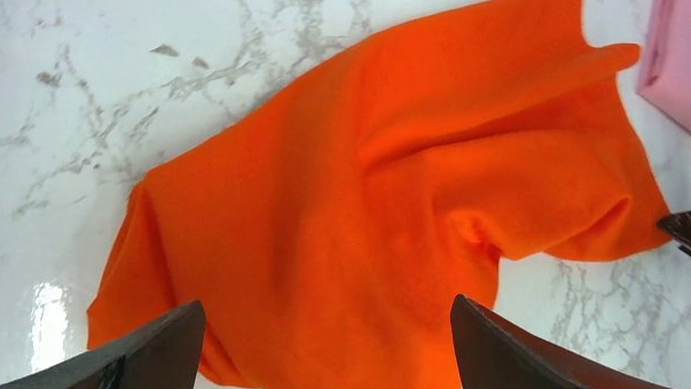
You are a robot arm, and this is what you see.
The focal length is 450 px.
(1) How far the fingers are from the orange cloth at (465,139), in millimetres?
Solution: 215 mm
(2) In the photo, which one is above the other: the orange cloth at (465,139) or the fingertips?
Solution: the orange cloth at (465,139)
